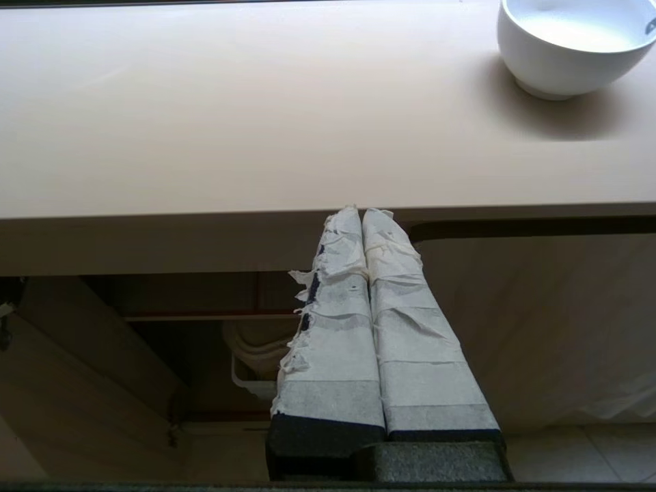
Which is at less depth: pixel (x=337, y=173) or pixel (x=326, y=44)?
=> pixel (x=337, y=173)
How far off is pixel (x=408, y=87) from whoever took this picture?
=> 14.7in
what depth is pixel (x=635, y=166) at
=> 12.9in
What's the distance to pixel (x=66, y=266) from the camera position?
=> 14.4in
